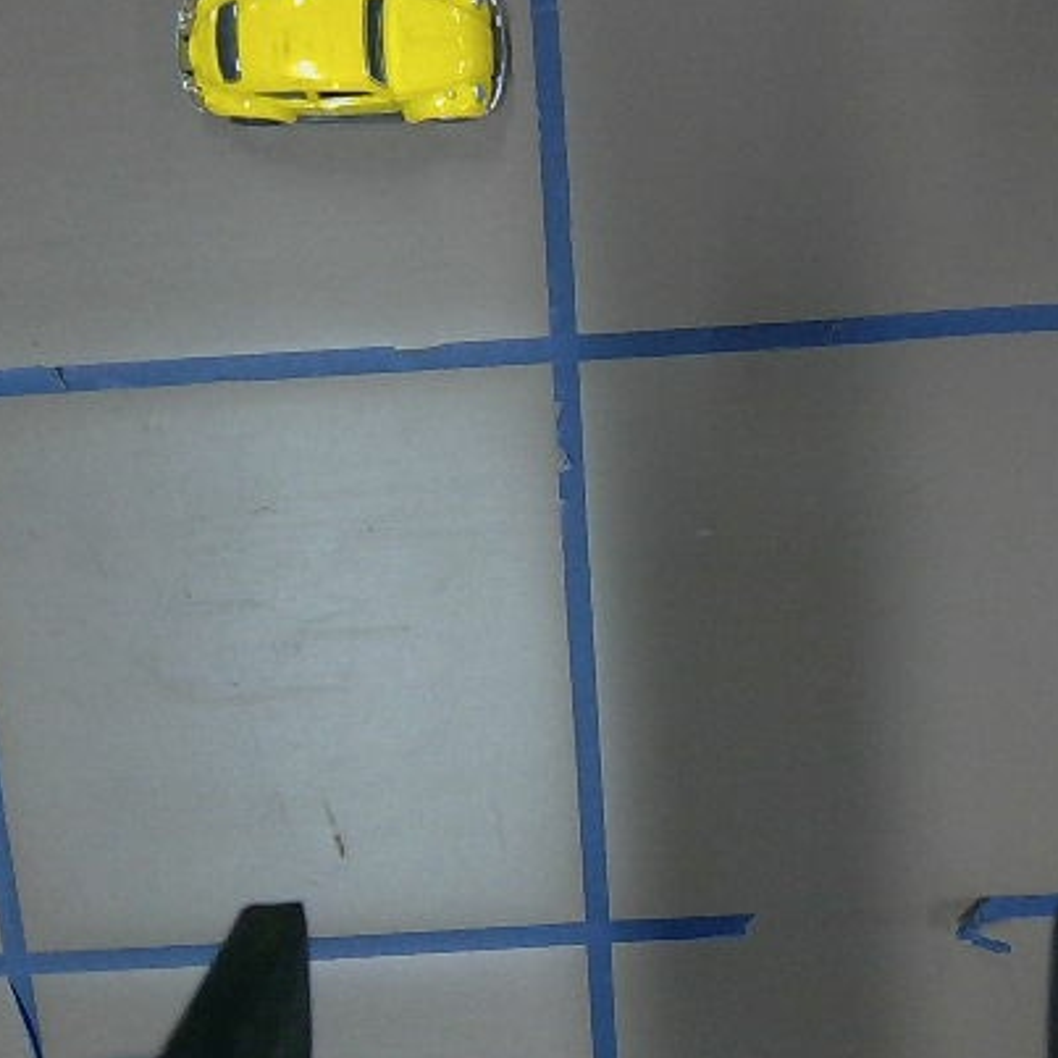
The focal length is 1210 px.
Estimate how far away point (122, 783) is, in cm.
48.7
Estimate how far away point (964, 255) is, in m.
0.452
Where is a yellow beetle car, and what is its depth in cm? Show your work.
Pixel: (274, 53)
Opposite edges: (180, 54), (508, 46)
Apparent size = √((508 − 180)² + (54 − 46)²) = 328 px
Actual size ≈ 11.5 cm
Depth = focal length × actual size / apparent size = 1210 × 11.5 / 328 = 42.4 cm
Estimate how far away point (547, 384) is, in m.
0.460
